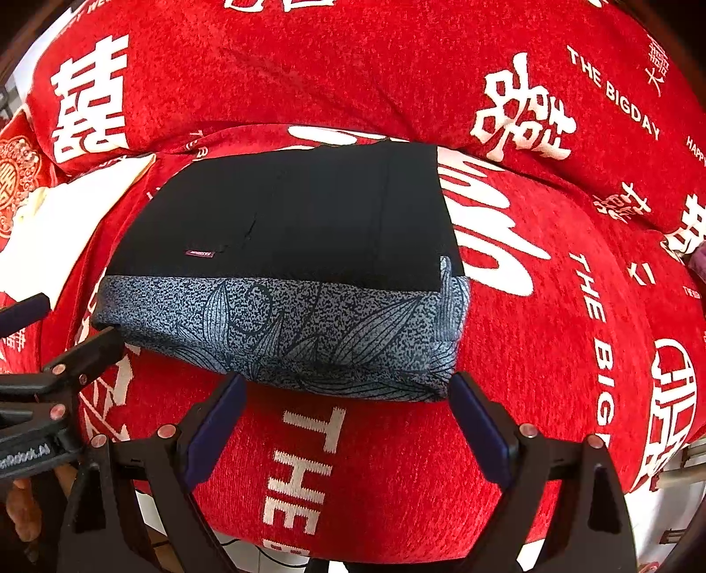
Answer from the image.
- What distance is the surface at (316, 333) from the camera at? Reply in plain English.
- 13 cm.
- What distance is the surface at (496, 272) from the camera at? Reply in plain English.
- 23 cm.
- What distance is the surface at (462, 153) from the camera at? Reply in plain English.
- 37 cm.
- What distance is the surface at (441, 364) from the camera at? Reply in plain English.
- 12 cm.
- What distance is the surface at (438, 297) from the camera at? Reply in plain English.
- 13 cm.
